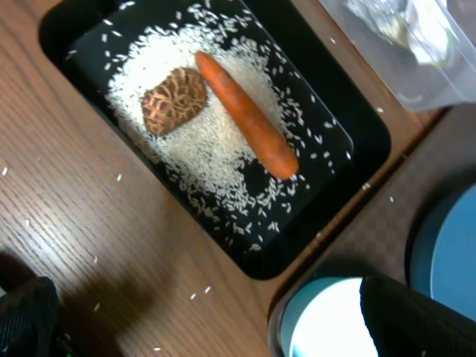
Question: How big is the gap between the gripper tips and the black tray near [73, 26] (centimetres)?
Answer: About 25.2 centimeters.

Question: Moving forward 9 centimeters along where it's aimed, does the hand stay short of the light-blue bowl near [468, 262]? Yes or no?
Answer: Yes.

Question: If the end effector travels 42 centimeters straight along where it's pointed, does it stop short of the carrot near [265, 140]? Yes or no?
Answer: No.

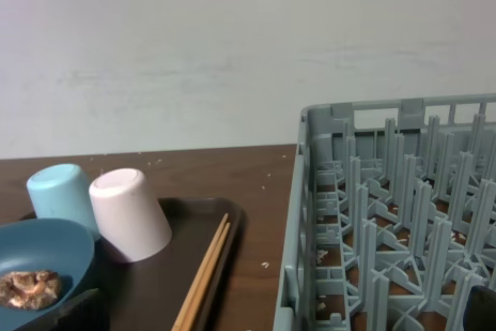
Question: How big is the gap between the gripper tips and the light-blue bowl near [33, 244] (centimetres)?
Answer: About 38.8 centimeters.

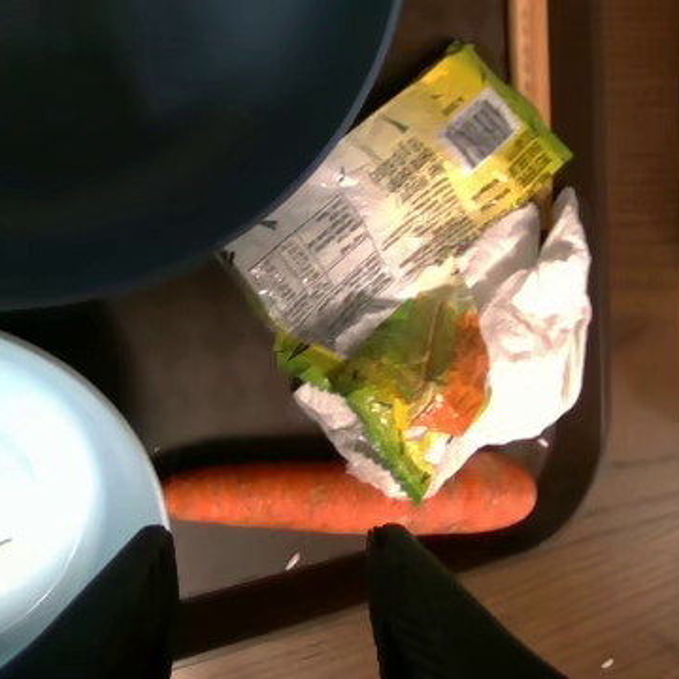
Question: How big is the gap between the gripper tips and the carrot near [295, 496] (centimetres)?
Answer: About 9.5 centimeters.

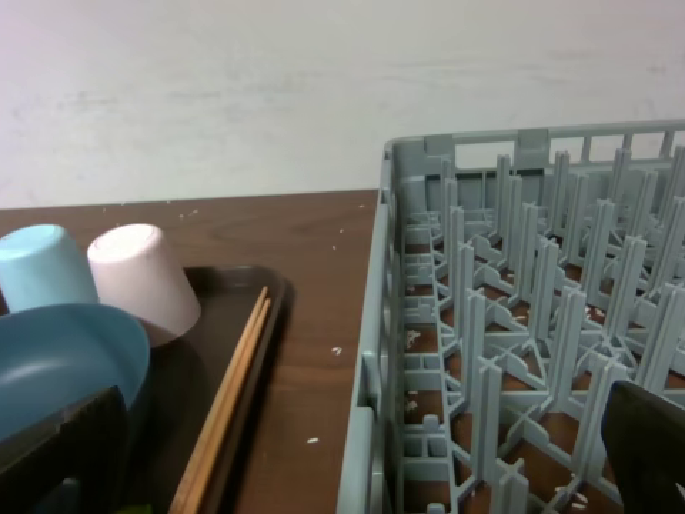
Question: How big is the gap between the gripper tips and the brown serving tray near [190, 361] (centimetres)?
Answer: About 29.9 centimeters.

